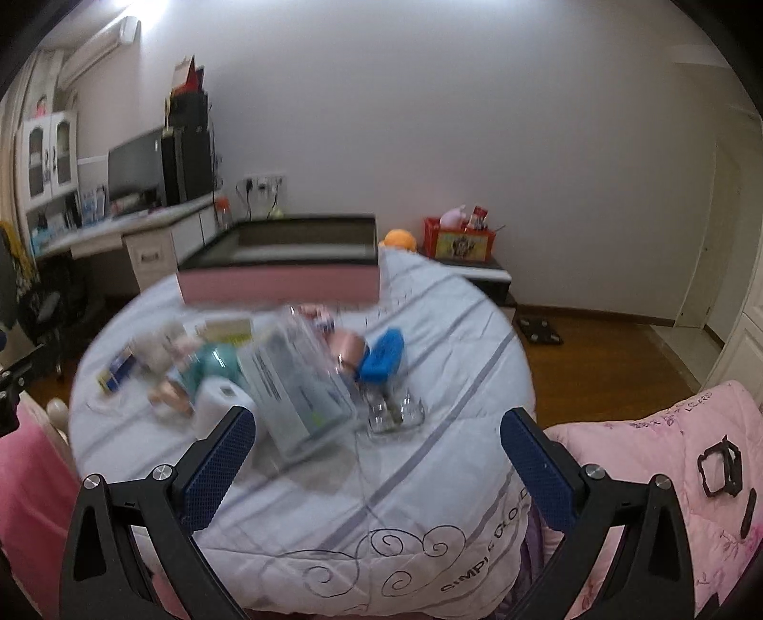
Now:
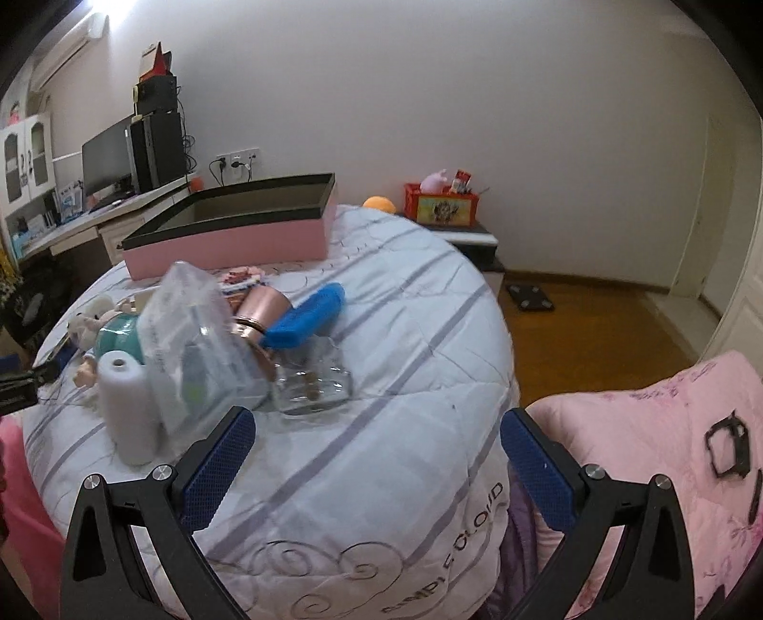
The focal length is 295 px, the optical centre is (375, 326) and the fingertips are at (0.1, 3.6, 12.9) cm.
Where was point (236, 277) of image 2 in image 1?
[305, 315]
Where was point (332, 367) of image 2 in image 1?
[405, 398]
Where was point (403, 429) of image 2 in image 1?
[462, 445]
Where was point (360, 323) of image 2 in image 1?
[419, 362]
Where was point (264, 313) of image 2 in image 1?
[348, 352]
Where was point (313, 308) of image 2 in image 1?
[389, 351]
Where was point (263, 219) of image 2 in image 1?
[325, 264]
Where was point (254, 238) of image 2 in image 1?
[315, 279]
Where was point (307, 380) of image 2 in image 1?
[389, 408]
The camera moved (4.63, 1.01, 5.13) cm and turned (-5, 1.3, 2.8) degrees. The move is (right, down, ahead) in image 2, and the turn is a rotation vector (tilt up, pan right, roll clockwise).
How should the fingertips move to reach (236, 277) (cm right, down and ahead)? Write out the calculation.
Same point in image 1: (305, 315)
Lens distortion: too large to triangulate
Depth by eye ≈ 24.2 cm
Right of the camera ≈ -12.5 cm
Down from the camera ≈ -4.4 cm
From the fingertips = (right, down, depth) - fingertips = (-12.5, -4.4, 24.2) - (0.1, 3.6, 12.9) = (-12.6, -8.0, 11.3) cm
Between the fingers? no
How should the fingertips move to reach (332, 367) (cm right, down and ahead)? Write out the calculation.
Same point in image 1: (405, 398)
Lens distortion: small
Without the rotation = (405, 398) rotated by (5, -1.3, -2.8) degrees = (401, 370)
Disparity in x = 401 - 332 = 69 px
Pixels from centre = 401 - 375 = 26 px
Depth = (focal length × move right - pixels from centre × move ahead) / disparity = (295 × 4.63 - 26 × 5.13) / 69 = (1365.85 - 133.38) / 69 = 1232.47 / 69 = 17.9 cm
Right of the camera = (x - centre x) × depth / focal length = (332 - 375) × 17.9 / 295 = -2.6 cm
Down from the camera = (y - centre y) × depth / focal length = (367 - 326) × 17.9 / 295 = 2.5 cm
From the fingertips = (right, down, depth) - fingertips = (-2.6, 2.5, 17.9) - (0.1, 3.6, 12.9) = (-2.7, -1.1, 5.0) cm
Between the fingers? no
